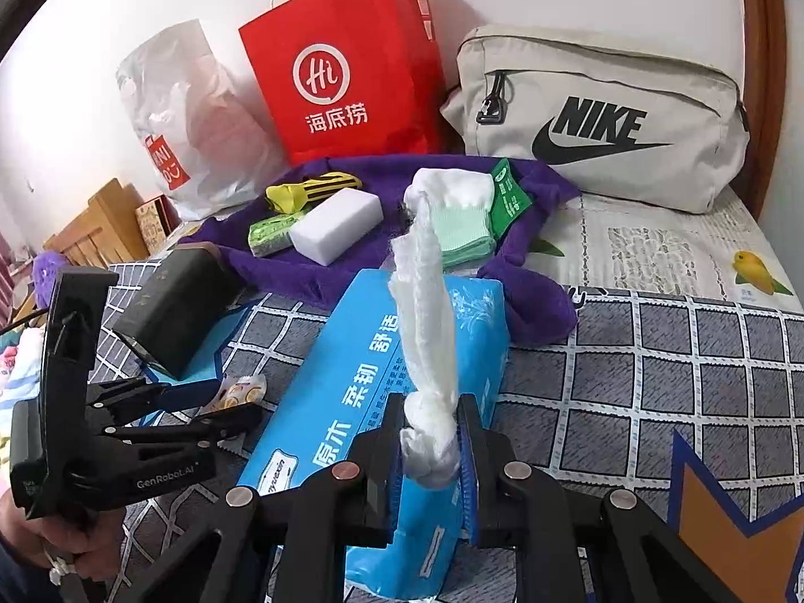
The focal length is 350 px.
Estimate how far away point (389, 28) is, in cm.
27.7
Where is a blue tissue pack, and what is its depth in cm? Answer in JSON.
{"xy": [334, 399], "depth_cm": 14.2}
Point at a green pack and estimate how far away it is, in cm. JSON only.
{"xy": [509, 201], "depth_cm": 26.7}
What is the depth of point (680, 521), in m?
0.119
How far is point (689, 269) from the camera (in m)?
0.229
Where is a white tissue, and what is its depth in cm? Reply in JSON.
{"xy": [419, 292], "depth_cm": 10.5}
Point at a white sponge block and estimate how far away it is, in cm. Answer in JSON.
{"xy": [322, 236], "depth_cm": 28.5}
